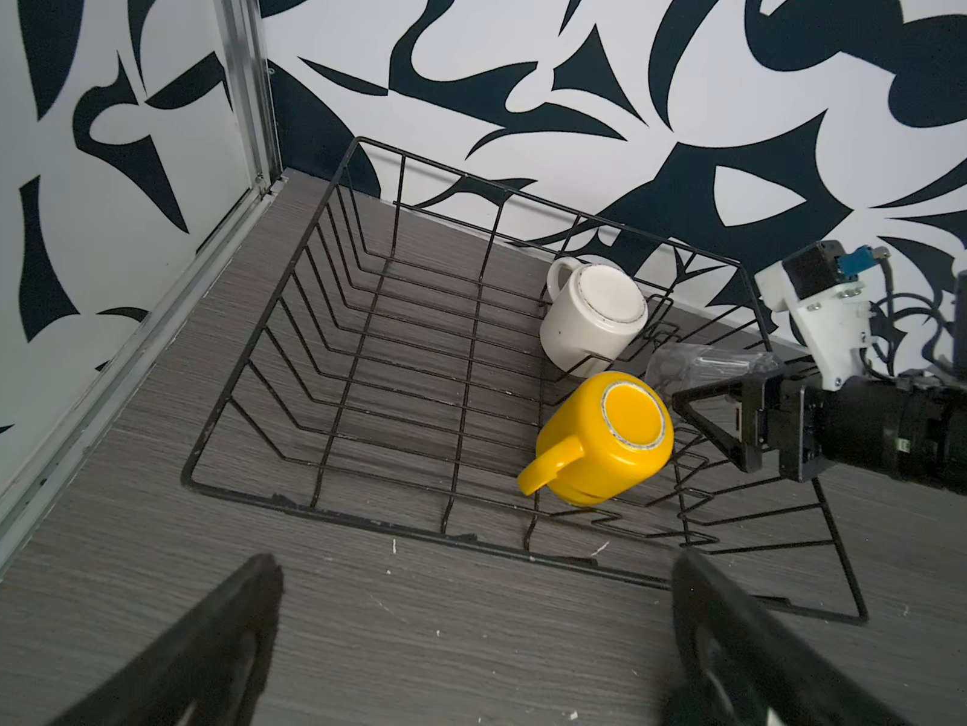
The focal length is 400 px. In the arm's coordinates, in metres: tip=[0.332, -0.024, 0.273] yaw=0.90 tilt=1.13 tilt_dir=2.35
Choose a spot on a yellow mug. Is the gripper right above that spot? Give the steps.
Yellow mug: pixel (608, 437)
Going straight down, the gripper lands at: (381, 642)
Gap right in the picture ≈ 0.131 m
Gap up in the picture ≈ 0.107 m
Picture right, in the arm's axes = (cos(yaw), sin(yaw)) = (cos(0.90), sin(0.90)) = (0.622, 0.783)
Picture up, in the arm's axes = (-sin(yaw), cos(yaw)) = (-0.783, 0.622)
Move = gap right * picture right + gap up * picture up = 0.131 * (0.622, 0.783) + 0.107 * (-0.783, 0.622) = (-0.002, 0.169) m
New position = tip + move = (0.332, -0.024) + (-0.002, 0.169) = (0.330, 0.145) m
Distance to move = sqrt((-0.002)^2 + 0.169^2) = 0.169 m
Lined up (within 0.02 m)? 0.169 >= 0.02, so no
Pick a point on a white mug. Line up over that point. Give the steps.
White mug: pixel (596, 319)
Going straight down, the gripper lands at: (381, 642)
Gap right in the picture ≈ 0.157 m
Gap up in the picture ≈ 0.228 m
Picture right, in the arm's axes = (cos(yaw), sin(yaw)) = (cos(0.90), sin(0.90)) = (0.622, 0.783)
Picture up, in the arm's axes = (-sin(yaw), cos(yaw)) = (-0.783, 0.622)
Move = gap right * picture right + gap up * picture up = 0.157 * (0.622, 0.783) + 0.228 * (-0.783, 0.622) = (-0.081, 0.265) m
New position = tip + move = (0.332, -0.024) + (-0.081, 0.265) = (0.251, 0.241) m
Distance to move = sqrt((-0.081)^2 + 0.265^2) = 0.277 m
Lined up to begin with (within 0.02 m)? 0.277 >= 0.02, so no
